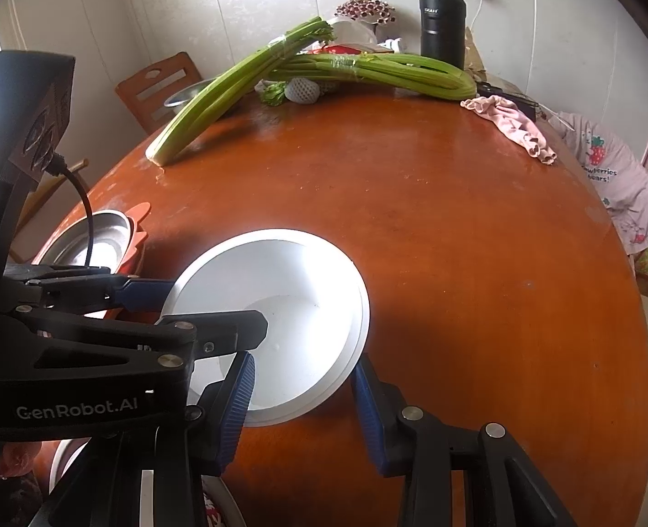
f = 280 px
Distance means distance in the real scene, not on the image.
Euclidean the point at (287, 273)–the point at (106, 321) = 0.11m
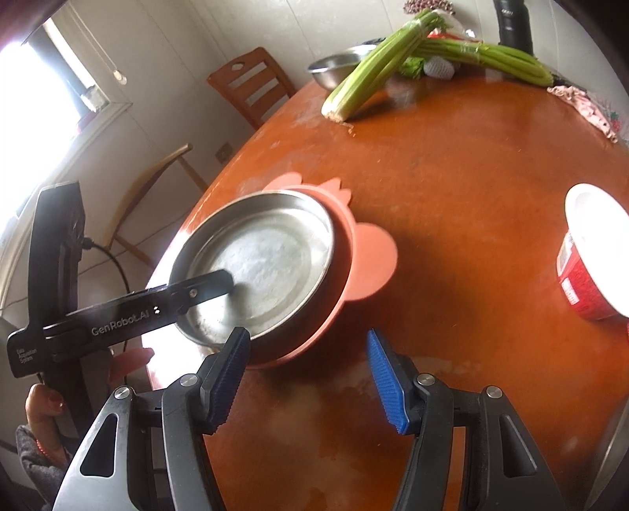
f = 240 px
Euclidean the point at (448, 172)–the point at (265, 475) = 0.31m
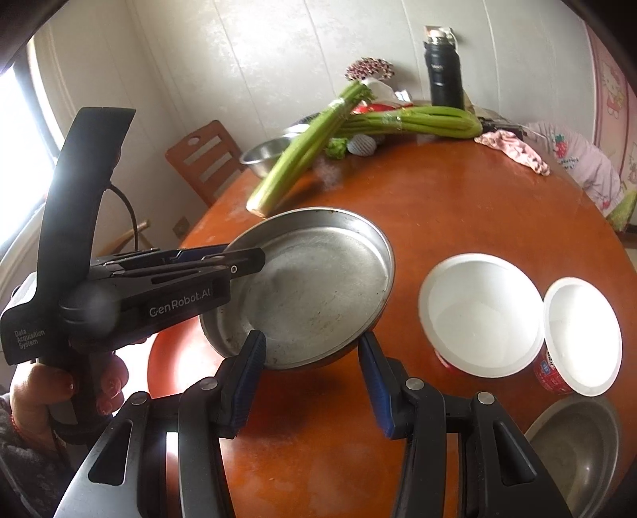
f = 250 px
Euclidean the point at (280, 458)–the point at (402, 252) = 0.25m
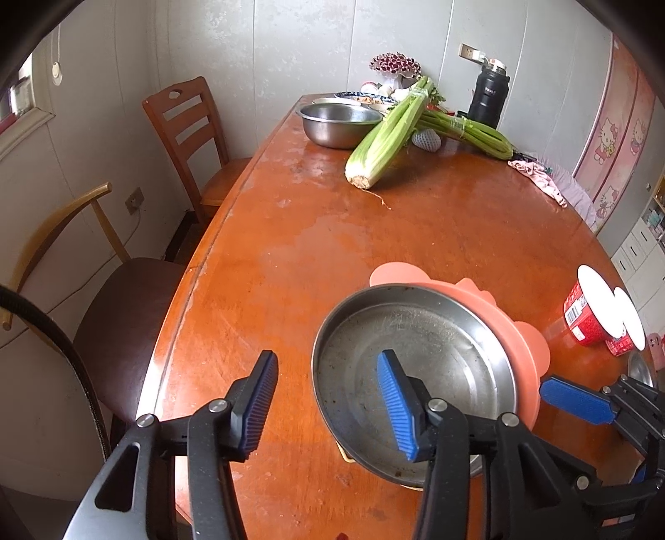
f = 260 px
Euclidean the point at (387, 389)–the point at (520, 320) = 0.22m
